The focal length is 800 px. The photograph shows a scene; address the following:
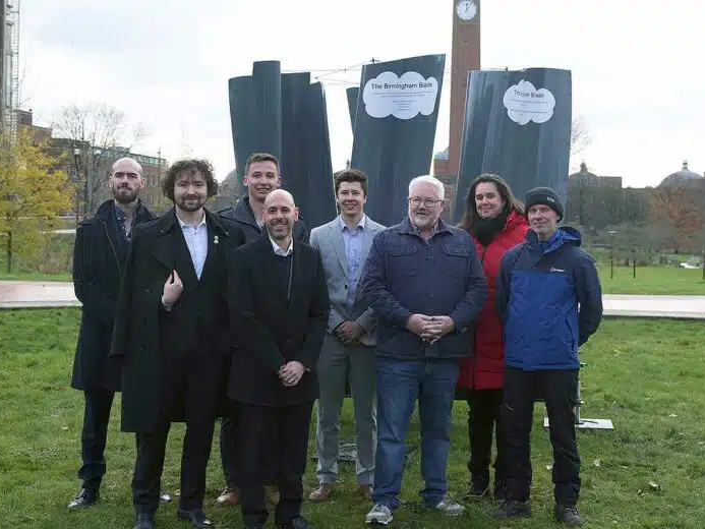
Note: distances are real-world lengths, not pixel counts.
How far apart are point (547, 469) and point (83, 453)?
10.3 feet

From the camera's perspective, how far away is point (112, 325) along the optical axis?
465 cm

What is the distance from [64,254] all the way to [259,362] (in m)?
25.3

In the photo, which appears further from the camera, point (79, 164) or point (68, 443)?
point (79, 164)

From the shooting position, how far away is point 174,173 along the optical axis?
14.6ft

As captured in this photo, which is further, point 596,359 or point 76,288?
point 596,359

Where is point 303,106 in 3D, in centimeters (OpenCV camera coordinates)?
(-46, -149, 759)

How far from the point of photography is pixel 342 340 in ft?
16.1

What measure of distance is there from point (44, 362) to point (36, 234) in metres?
16.1

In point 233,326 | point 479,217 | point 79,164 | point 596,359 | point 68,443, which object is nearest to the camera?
point 233,326

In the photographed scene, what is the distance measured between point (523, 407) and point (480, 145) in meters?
3.34

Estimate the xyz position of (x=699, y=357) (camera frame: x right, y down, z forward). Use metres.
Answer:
(4.66, 1.25, 10.75)

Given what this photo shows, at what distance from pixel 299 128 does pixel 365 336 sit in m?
3.26

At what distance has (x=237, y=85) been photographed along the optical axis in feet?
24.4

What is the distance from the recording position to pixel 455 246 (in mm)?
4586

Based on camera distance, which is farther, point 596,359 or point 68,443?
point 596,359

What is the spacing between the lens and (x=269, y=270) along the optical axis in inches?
167

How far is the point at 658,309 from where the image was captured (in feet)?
52.6

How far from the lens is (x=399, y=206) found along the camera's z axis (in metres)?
7.21

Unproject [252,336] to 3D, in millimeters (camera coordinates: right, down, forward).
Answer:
(-518, 373, 4180)

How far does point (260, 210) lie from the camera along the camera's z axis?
5.02 metres

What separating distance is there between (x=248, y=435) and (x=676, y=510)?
2650 mm

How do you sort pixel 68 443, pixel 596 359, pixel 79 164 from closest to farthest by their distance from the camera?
1. pixel 68 443
2. pixel 596 359
3. pixel 79 164
